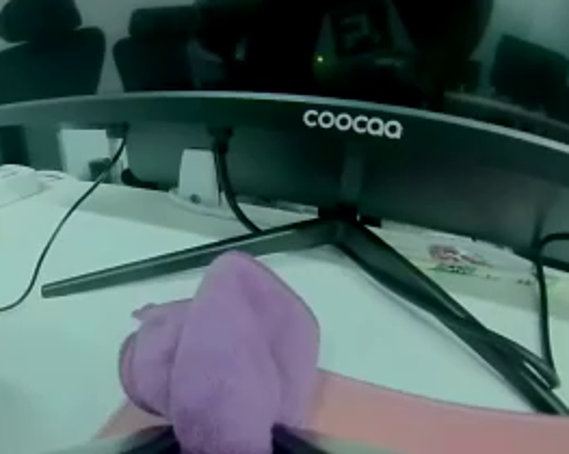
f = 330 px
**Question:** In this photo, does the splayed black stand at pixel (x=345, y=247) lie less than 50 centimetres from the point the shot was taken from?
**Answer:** Yep.

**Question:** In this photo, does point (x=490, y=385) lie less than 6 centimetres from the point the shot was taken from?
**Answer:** Nope.

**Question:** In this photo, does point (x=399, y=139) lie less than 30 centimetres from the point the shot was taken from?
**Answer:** Yep.

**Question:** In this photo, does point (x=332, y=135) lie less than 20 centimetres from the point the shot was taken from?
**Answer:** Yep.

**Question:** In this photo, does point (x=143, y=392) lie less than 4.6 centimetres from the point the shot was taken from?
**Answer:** Nope.

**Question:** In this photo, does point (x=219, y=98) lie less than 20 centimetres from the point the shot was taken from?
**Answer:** Yep.

